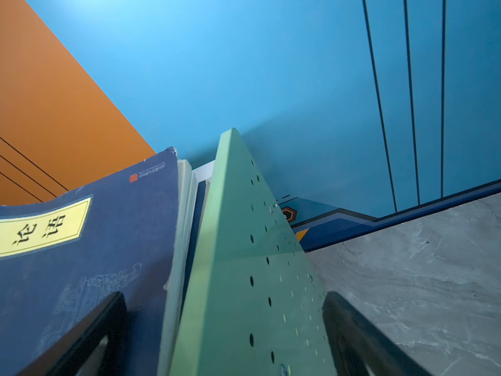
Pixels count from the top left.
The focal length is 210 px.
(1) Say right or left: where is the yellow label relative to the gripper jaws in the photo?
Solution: Left
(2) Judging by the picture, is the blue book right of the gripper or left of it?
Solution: Left
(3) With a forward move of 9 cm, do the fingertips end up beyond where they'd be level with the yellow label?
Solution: Yes
